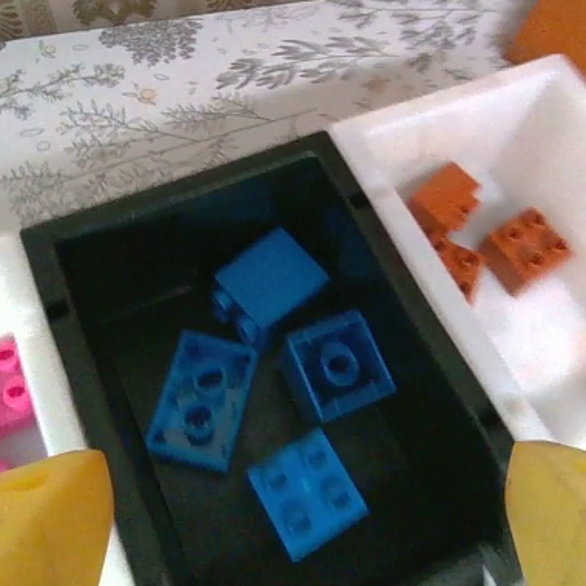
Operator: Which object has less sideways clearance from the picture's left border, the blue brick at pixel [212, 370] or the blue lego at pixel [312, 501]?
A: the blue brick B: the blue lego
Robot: A: the blue brick
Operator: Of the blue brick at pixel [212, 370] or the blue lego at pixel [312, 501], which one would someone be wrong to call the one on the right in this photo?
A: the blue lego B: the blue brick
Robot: B: the blue brick
